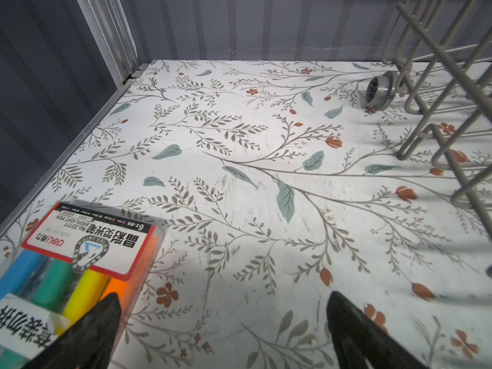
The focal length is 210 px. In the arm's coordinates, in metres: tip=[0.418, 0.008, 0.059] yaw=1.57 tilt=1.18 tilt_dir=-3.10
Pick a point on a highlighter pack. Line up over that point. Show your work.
Highlighter pack: at (94, 250)
Spot straight below the gripper: (228, 325)
Gap right in the picture ≈ -0.091 m
Gap up in the picture ≈ 0.040 m
Picture right, in the arm's axes = (cos(yaw), sin(yaw)) = (cos(1.57), sin(1.57)) = (0.001, 1.000)
Picture up, in the arm's axes = (-sin(yaw), cos(yaw)) = (-1.000, 0.001)
Move = gap right * picture right + gap up * picture up = -0.091 * (0.001, 1.000) + 0.040 * (-1.000, 0.001) = (-0.040, -0.091) m
Goal = tip + move = (0.418, 0.008) + (-0.040, -0.091) = (0.378, -0.083) m
Length of the move = sqrt((-0.040)^2 + (-0.091)^2) = 0.099 m
Lined up already (within 0.02 m)? 0.099 >= 0.02, so no
